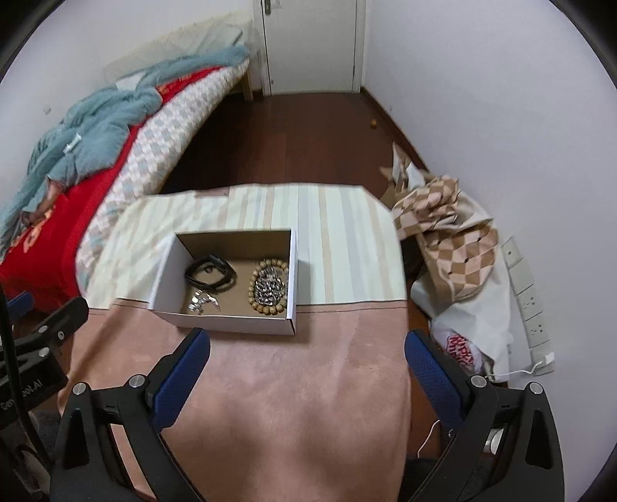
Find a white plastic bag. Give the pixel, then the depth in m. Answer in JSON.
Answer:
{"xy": [461, 346], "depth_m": 0.514}

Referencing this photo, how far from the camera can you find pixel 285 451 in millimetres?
218

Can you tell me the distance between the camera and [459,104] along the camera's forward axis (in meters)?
0.647

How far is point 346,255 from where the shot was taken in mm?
359

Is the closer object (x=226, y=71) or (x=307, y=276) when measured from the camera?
(x=307, y=276)

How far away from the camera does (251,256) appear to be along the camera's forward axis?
1.141ft

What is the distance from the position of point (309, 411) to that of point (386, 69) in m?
1.912

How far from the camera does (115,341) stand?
0.916 feet

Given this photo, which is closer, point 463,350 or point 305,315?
point 305,315

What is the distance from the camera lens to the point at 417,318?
28.87 inches

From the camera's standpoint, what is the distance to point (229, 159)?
124.8cm

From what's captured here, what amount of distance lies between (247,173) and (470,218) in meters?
1.045

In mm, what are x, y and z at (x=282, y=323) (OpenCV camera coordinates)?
(-26, 66, 251)

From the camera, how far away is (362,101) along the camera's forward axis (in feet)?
5.597

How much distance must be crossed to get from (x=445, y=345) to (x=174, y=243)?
0.699 meters

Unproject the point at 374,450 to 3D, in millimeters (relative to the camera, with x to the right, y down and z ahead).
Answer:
(83, 229, 214)

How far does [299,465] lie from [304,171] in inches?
46.82

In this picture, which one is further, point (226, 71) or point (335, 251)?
point (226, 71)
